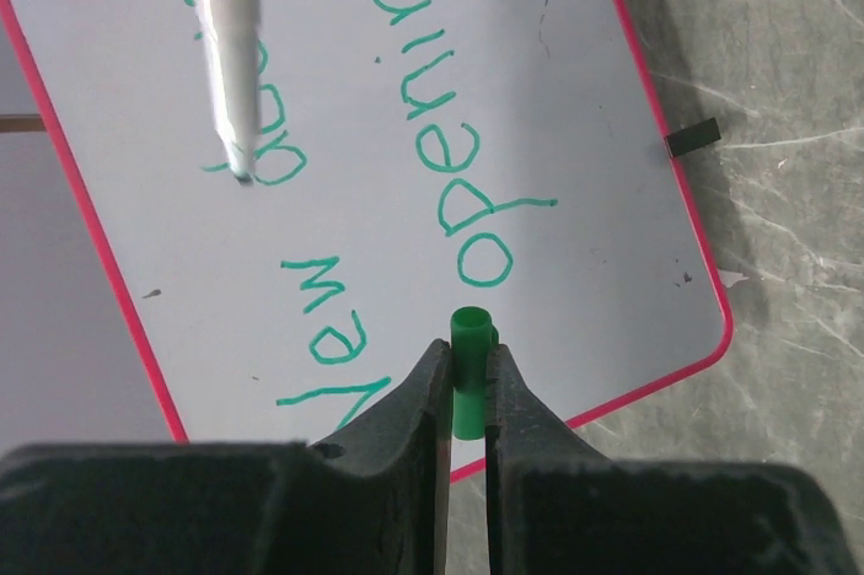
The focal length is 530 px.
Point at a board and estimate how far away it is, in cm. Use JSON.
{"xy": [467, 184], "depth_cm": 28.3}
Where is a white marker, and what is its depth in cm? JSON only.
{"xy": [225, 37], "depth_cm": 8.7}
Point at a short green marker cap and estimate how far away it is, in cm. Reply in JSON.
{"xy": [475, 336], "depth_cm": 13.4}
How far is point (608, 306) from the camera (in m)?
0.30
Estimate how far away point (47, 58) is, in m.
0.24
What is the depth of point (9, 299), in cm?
51.7
